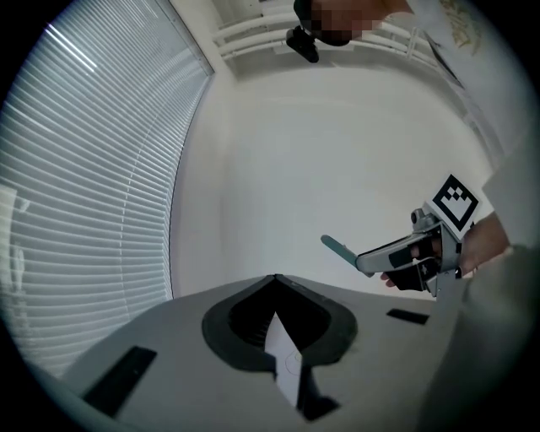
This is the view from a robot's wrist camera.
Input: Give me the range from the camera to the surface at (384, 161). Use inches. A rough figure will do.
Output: Somewhere near 20 inches.
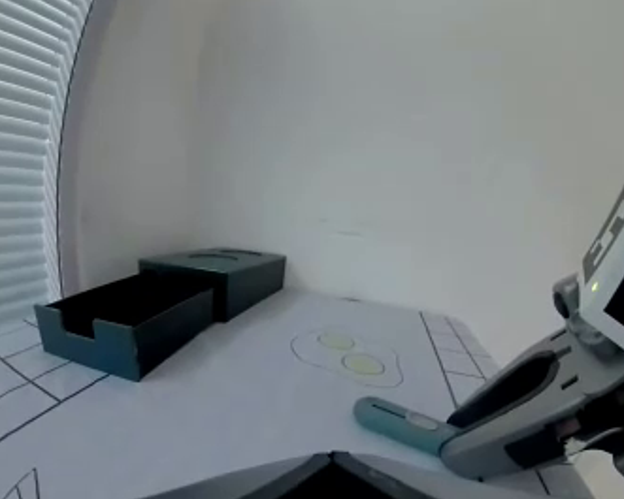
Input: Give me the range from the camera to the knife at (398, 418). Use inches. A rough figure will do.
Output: Somewhere near 7 inches.
